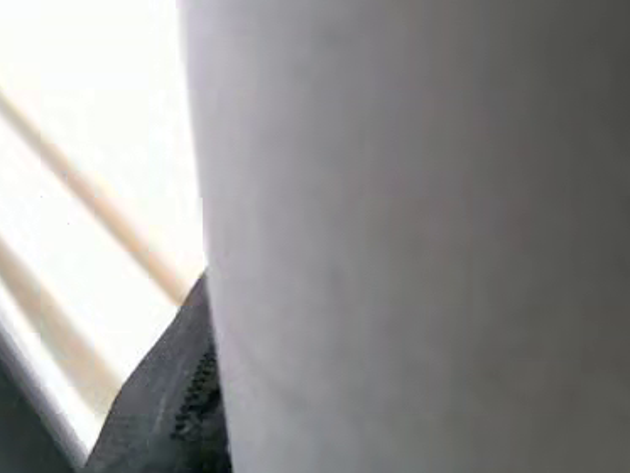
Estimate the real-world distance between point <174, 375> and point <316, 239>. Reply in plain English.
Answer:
I get 2.3 centimeters.
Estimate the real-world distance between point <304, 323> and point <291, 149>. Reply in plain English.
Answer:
I get 1.5 centimeters.
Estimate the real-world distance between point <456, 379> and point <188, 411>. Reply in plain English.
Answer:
I get 2.6 centimeters.
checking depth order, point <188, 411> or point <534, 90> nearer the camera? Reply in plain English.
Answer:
Point <534, 90> is nearer the lens.
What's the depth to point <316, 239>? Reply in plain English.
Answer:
It's 5.3 centimeters away.
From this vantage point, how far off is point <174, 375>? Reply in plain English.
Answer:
Roughly 6.7 centimeters from the viewpoint.
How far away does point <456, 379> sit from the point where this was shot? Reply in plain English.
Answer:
It's roughly 5.4 centimeters from the lens.
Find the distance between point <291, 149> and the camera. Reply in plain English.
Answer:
Estimated at 5.1 centimeters.
